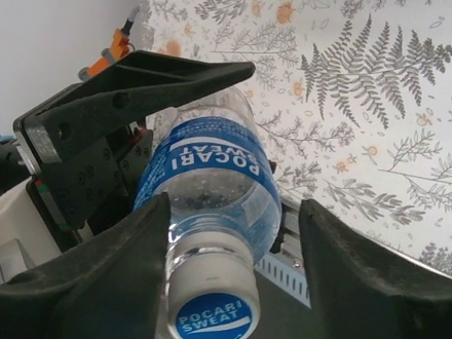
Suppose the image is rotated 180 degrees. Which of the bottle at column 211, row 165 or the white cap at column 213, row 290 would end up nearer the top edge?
the white cap
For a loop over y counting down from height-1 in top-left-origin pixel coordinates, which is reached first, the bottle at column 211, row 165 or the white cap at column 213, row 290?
the white cap
